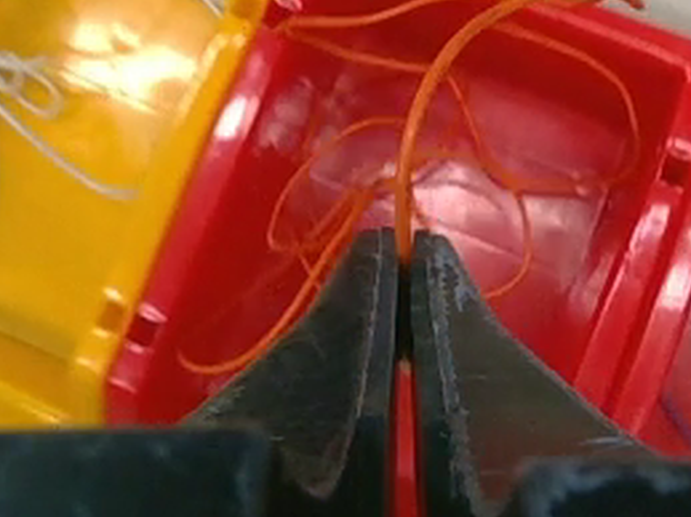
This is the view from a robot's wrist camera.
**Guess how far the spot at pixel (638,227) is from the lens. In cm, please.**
26.5 centimeters

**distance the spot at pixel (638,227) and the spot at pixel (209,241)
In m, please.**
0.112 meters

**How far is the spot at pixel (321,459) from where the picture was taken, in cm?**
7.3 centimeters

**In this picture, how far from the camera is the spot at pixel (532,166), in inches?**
13.4 inches

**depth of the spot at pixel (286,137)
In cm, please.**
31.2 centimeters

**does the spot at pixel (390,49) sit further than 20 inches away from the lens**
No

